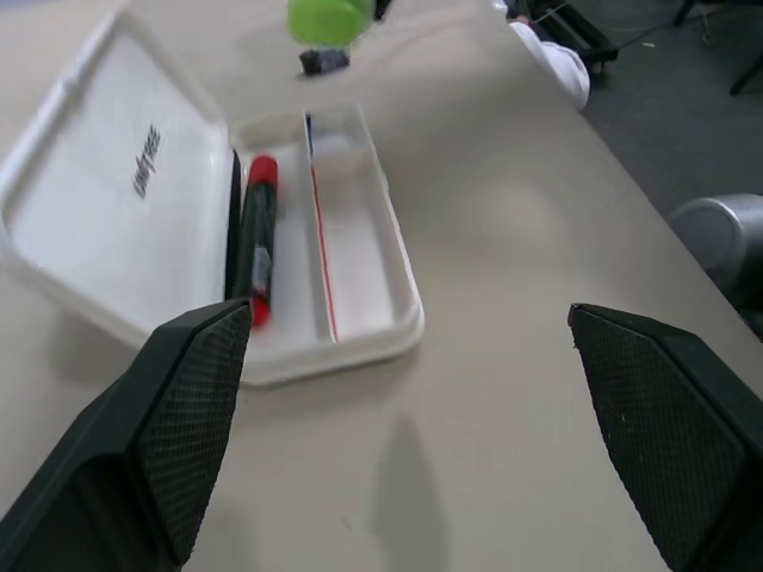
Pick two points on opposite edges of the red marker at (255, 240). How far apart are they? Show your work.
True size ≈ 1.6 cm
Endpoints: (238, 239), (273, 242)
Apparent size = sqrt((273 - 238)^2 + (242 - 239)^2) = 35 px
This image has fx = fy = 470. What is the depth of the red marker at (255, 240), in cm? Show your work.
Depth = focal length * true size / apparent size = 470 * 1.6 / 35 = 21.5 cm
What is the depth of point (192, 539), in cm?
7.1
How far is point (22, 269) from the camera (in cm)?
13.1
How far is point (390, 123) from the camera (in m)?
0.313
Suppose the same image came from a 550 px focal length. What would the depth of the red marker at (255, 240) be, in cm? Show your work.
Depth = focal length * true size / apparent size = 550 * 1.6 / 35 = 25.1 cm
